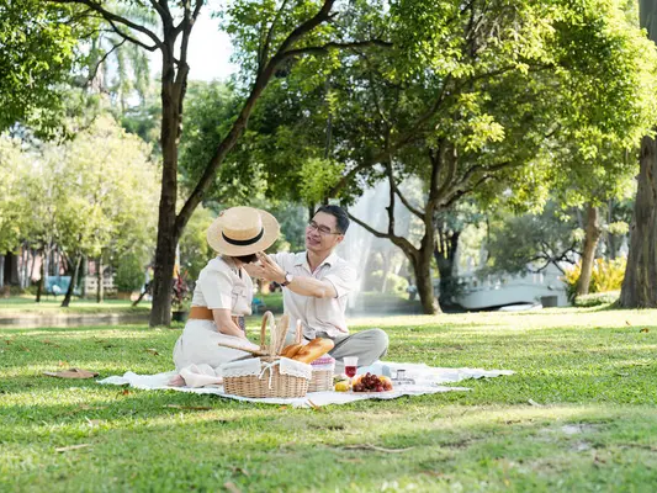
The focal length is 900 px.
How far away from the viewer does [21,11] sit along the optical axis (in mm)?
14291

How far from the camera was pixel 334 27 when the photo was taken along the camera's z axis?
58.9ft

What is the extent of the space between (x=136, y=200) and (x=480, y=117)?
20.1 meters

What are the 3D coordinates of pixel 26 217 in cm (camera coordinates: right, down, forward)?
(-1158, -111, 3459)

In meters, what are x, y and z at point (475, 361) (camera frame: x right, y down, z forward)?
(1.43, 1.12, 8.74)

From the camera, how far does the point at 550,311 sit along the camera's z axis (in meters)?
20.8

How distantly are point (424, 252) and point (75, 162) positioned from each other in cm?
1691

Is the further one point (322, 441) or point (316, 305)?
point (316, 305)

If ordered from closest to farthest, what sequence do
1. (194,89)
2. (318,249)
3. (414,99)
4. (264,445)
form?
(264,445)
(318,249)
(414,99)
(194,89)

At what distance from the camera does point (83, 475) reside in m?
3.77

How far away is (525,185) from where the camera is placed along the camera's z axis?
72.5 feet

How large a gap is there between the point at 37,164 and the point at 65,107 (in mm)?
19464

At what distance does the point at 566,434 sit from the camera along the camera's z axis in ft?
14.2

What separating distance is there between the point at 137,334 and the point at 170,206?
308 centimetres

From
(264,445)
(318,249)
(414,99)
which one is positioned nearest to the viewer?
(264,445)

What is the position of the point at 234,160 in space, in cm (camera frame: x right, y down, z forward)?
(-229, -210, 2202)

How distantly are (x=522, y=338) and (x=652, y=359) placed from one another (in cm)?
327

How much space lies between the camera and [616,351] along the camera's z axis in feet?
31.7

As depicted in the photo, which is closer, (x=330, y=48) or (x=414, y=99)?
(x=330, y=48)

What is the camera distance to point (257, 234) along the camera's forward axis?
22.5 ft

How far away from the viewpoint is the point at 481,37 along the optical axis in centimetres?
1790

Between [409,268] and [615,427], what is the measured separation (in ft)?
157

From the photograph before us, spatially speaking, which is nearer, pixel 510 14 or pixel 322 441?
pixel 322 441
